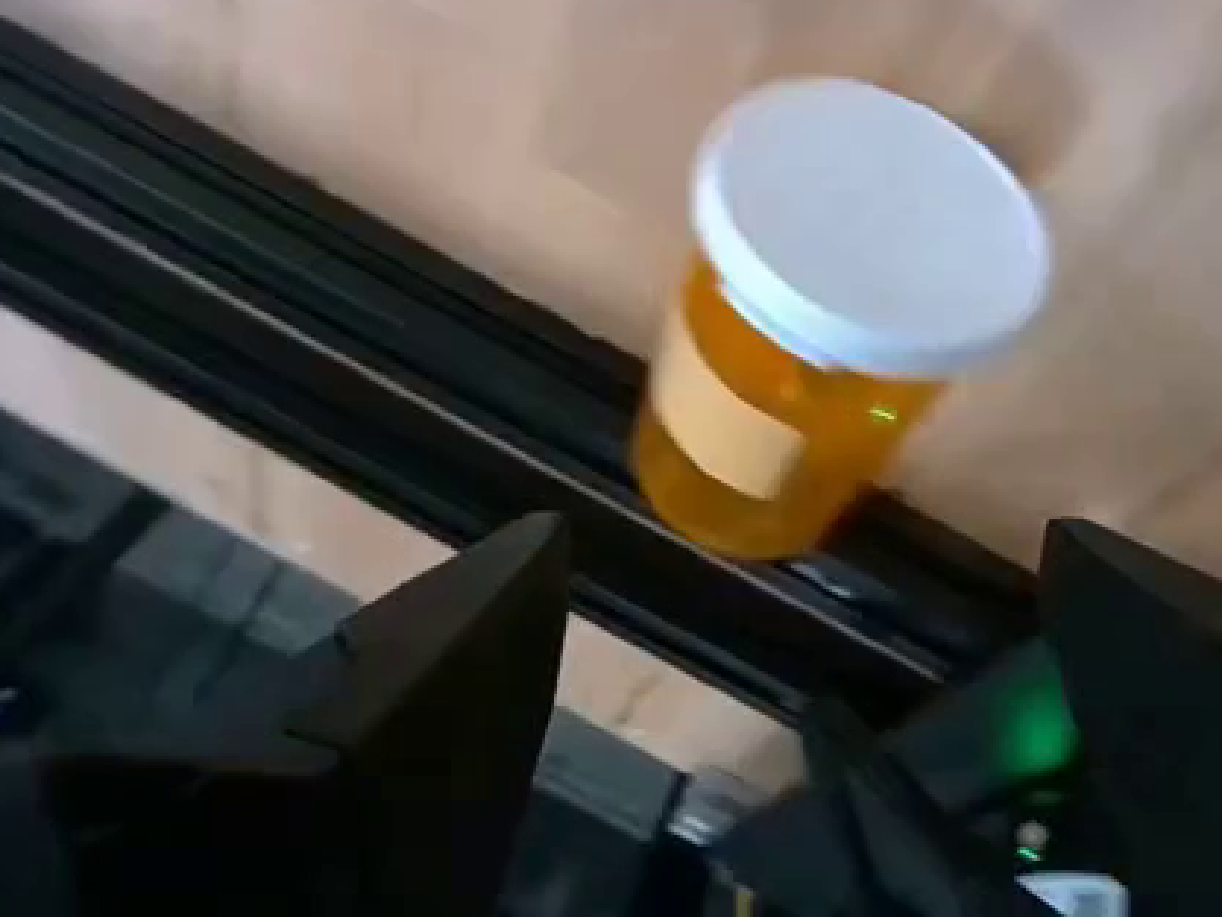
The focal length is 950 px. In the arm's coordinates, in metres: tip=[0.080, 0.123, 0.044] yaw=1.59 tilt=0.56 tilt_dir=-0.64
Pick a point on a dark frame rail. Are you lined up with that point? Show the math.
Dark frame rail: pixel (235, 303)
Spot straight below the gripper: (947, 248)
Gap right in the image: about -0.143 m
Gap up in the image: about -0.036 m
Image right, in the arm's axes = (cos(yaw), sin(yaw)) = (cos(1.59), sin(1.59)) = (-0.019, 1.000)
Image up, in the arm's axes = (-sin(yaw), cos(yaw)) = (-1.000, -0.019)
Move = gap right * image right + gap up * image up = -0.143 * (-0.019, 1.000) + (-0.036) * (-1.000, -0.019) = (0.039, -0.142) m
New position = tip + move = (0.080, 0.123) + (0.039, -0.142) = (0.119, -0.019) m
Length of the move = sqrt(0.039^2 + (-0.142)^2) = 0.147 m
Lined up (within 0.02 m)? 0.147 >= 0.02, so no
